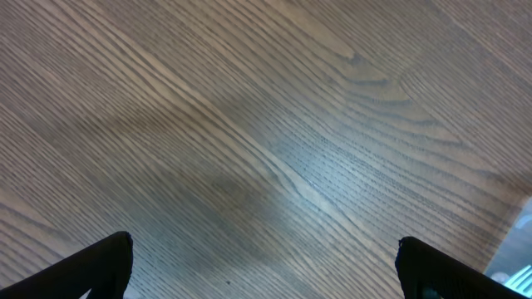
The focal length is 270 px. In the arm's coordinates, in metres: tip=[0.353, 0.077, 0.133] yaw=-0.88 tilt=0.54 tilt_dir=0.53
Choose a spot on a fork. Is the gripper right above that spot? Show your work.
Fork: pixel (518, 283)
Spot straight below the gripper: (249, 200)
Gap right in the image ~ 0.252 m
Gap up in the image ~ -0.078 m
Image right, in the arm's axes = (cos(yaw), sin(yaw)) = (cos(-0.88), sin(-0.88)) = (0.637, -0.771)
Image up, in the arm's axes = (-sin(yaw), cos(yaw)) = (0.771, 0.637)
Move = gap right * image right + gap up * image up = 0.252 * (0.637, -0.771) + (-0.078) * (0.771, 0.637) = (0.100, -0.244) m
New position = tip + move = (0.353, 0.077) + (0.100, -0.244) = (0.453, -0.167) m
Length of the move = sqrt(0.100**2 + (-0.244)**2) = 0.264 m
Lined up (within 0.02 m)? 0.264 >= 0.02, so no
